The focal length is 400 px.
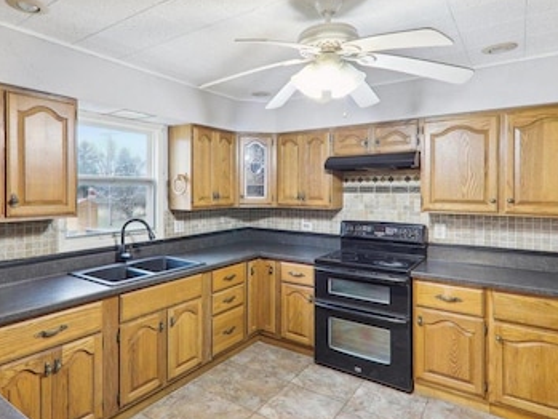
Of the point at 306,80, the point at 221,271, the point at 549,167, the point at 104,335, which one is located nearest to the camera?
the point at 306,80

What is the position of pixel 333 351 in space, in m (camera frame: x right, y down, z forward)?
(0.40, 1.09, 3.19)

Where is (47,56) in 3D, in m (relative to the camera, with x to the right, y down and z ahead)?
(-1.39, -0.91, 2.26)

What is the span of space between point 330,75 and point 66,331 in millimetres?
1874

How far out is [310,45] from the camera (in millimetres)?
1799

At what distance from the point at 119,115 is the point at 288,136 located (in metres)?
1.56

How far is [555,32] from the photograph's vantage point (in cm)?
235

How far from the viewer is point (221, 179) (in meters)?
3.69

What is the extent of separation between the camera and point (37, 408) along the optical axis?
1976 millimetres

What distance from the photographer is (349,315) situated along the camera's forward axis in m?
3.11

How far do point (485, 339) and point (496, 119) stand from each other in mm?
1474

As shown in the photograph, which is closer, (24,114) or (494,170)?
(24,114)

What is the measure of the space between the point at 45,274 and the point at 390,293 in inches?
91.9

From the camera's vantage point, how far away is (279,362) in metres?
3.33

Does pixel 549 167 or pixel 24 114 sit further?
pixel 549 167

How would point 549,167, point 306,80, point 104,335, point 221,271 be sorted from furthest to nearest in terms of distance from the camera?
point 221,271
point 549,167
point 104,335
point 306,80

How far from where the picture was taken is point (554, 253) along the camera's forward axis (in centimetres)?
296

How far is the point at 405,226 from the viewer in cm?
347

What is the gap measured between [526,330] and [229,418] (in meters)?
1.88

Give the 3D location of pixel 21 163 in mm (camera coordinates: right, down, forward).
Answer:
(-1439, -256, 2128)

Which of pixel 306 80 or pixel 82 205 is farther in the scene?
pixel 82 205

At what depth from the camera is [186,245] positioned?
3594 millimetres

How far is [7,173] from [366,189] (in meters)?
2.80
